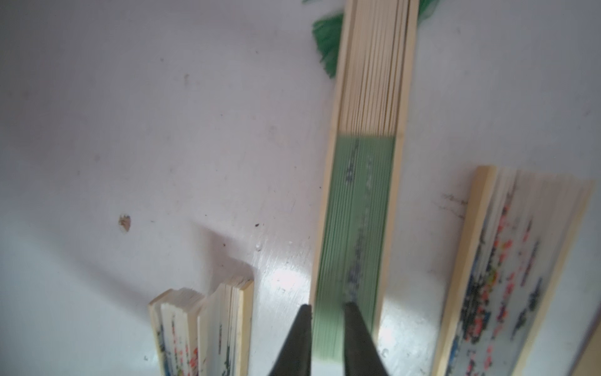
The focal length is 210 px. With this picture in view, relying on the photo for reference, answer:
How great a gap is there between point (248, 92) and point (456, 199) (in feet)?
0.37

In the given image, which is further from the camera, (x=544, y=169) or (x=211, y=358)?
(x=211, y=358)

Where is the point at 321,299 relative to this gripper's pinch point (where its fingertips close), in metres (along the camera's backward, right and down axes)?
(-0.004, 0.007, -0.003)

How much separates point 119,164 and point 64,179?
0.160ft

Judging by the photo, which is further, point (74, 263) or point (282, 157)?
point (74, 263)

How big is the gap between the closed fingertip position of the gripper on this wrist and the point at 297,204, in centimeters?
4.7

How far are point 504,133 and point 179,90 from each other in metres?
0.16

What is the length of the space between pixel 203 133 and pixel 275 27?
0.210 ft

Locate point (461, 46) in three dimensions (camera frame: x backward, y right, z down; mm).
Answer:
(-90, 67, -58)

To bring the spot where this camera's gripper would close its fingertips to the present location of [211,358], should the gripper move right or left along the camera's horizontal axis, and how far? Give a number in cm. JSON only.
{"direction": "left", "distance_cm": 5.4}

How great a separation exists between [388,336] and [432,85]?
0.387ft

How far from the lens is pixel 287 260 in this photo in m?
0.12

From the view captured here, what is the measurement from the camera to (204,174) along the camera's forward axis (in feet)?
0.40

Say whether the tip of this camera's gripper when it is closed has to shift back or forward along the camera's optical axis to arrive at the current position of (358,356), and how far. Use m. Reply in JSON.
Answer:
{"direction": "back", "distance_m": 0.032}

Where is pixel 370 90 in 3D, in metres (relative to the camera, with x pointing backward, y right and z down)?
(-0.090, 0.028, -0.040)

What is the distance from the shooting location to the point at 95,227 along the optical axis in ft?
0.47

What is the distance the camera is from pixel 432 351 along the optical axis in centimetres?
10.7

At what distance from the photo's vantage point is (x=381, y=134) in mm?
91

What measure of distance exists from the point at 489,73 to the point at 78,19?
225mm

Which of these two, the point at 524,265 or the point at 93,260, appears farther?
the point at 93,260

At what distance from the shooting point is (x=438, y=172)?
0.10m

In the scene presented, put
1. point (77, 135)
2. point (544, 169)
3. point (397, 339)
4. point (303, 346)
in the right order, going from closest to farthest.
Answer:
point (303, 346)
point (544, 169)
point (397, 339)
point (77, 135)

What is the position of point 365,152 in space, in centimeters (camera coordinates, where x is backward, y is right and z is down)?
(-9.2, 2.6, -1.6)

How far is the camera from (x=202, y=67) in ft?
0.37

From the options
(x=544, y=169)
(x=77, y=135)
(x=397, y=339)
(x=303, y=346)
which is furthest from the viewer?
(x=77, y=135)

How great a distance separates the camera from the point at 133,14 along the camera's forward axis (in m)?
0.12

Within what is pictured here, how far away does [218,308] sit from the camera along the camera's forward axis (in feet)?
0.39
